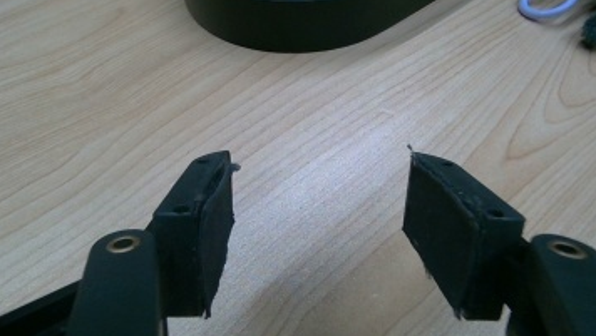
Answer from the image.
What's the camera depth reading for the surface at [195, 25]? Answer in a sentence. Measured from the camera, the surface at [195, 25] is 212 mm away.
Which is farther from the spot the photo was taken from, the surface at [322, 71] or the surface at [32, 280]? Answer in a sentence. Seen from the camera, of the surface at [322, 71] and the surface at [32, 280] the further one is the surface at [322, 71].
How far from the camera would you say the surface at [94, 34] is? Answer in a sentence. The distance between the lens and the surface at [94, 34] is 210 mm.
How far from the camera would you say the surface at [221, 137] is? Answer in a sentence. In camera coordinates, the surface at [221, 137] has a depth of 165 mm.
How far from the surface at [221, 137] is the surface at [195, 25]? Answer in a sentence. The distance from the surface at [195, 25] to the surface at [221, 137] is 89 mm.
